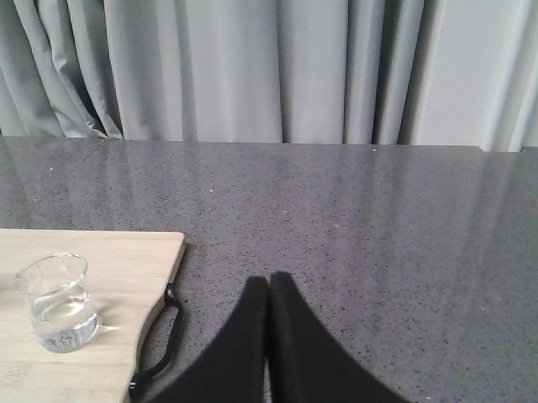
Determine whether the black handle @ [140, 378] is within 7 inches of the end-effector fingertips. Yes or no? no
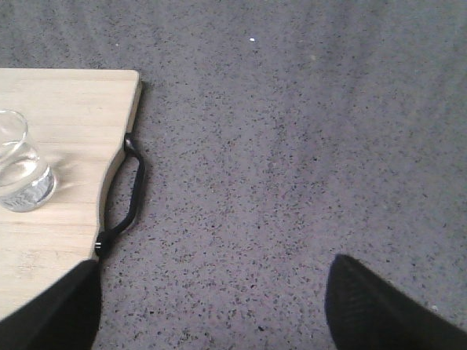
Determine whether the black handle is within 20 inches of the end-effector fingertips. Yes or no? yes
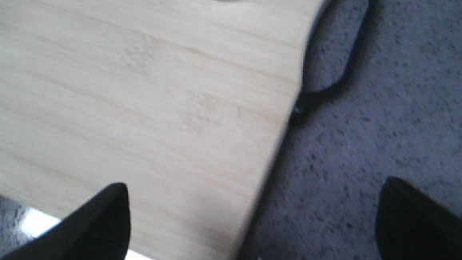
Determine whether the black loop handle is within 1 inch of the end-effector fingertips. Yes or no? no
